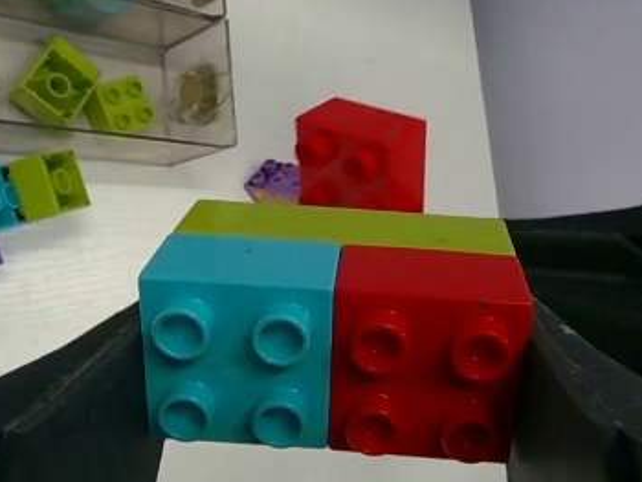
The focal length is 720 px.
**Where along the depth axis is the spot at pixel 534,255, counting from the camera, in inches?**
Around 8.0 inches

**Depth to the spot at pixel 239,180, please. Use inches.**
Around 20.1 inches

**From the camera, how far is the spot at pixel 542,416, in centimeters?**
Around 10.3 centimeters

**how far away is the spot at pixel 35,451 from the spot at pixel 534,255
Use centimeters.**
Around 15.4 centimeters

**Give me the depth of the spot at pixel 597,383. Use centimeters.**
Around 9.5 centimeters

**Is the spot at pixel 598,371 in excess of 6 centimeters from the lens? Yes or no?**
Yes

